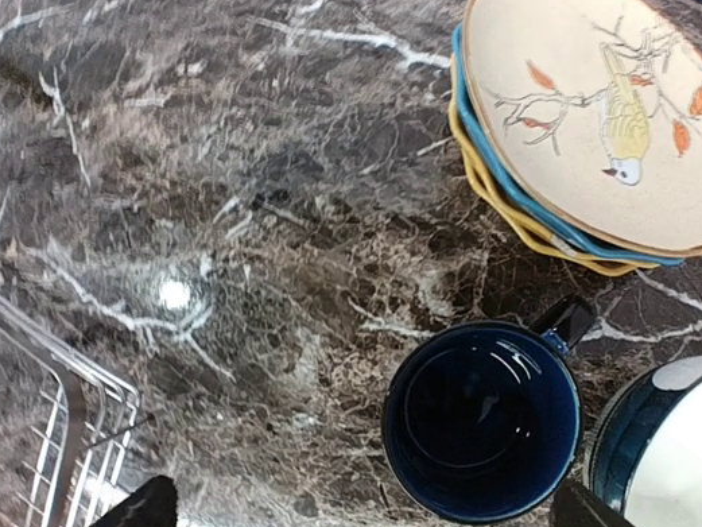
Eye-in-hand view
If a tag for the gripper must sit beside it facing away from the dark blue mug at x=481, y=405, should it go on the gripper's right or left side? left
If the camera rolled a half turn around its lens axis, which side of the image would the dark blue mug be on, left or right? left
